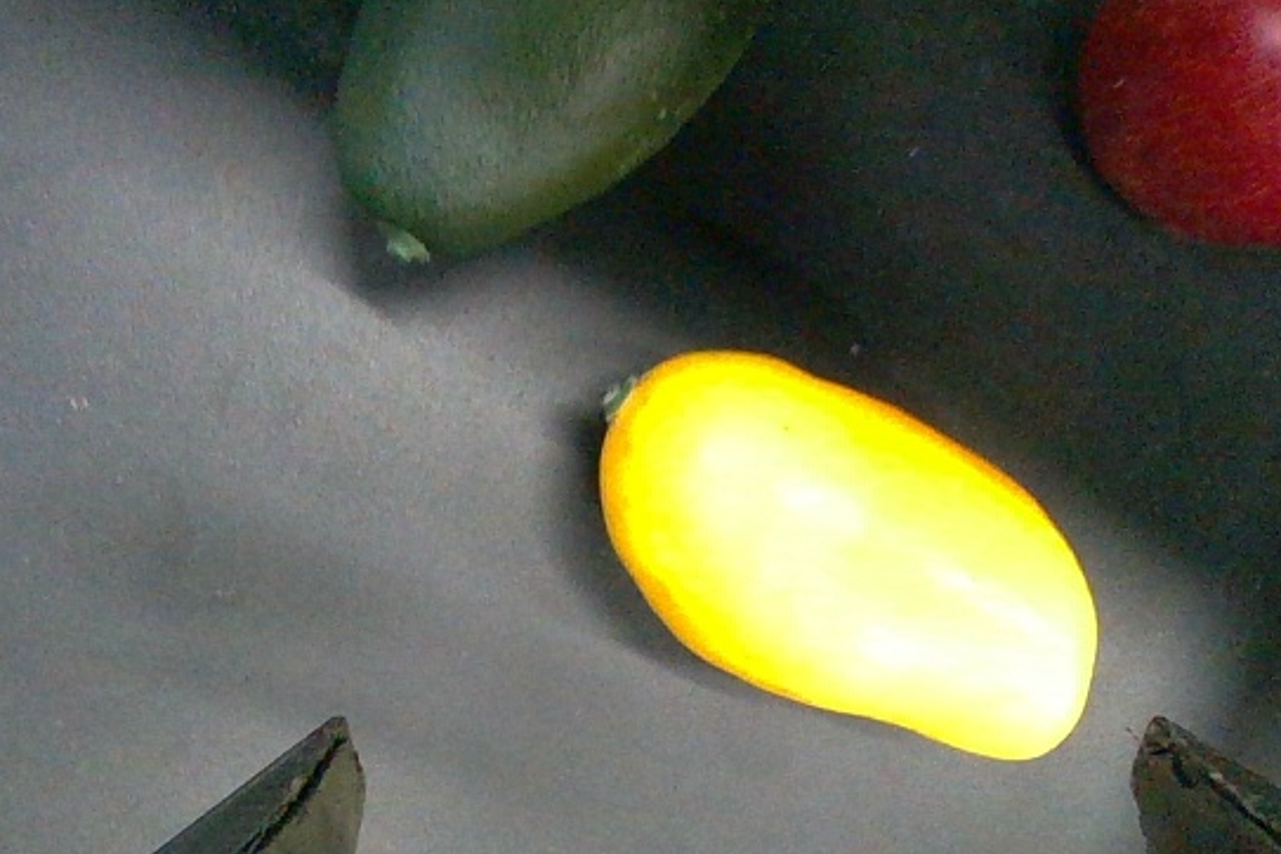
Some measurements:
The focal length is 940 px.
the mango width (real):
2 inches.
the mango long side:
4 inches.
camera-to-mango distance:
7 inches.
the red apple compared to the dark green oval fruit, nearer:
The dark green oval fruit.
